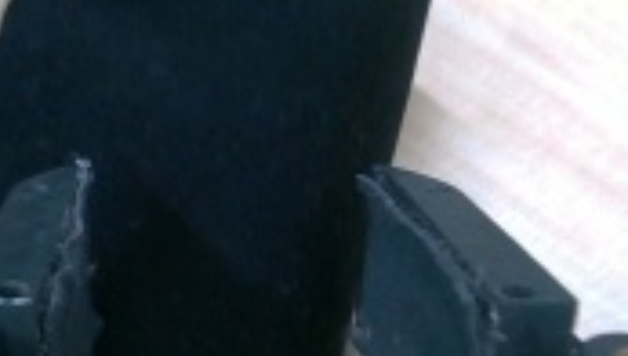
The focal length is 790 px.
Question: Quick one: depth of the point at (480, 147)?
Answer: 15.3 cm

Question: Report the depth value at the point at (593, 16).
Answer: 16.7 cm

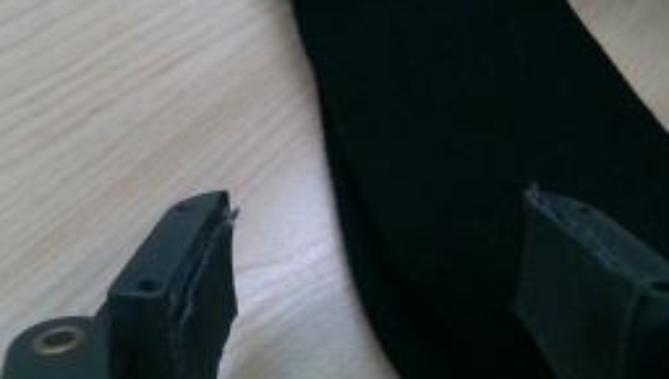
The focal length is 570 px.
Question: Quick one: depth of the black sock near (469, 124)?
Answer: 16.0 cm

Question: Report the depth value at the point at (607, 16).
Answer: 18.2 cm

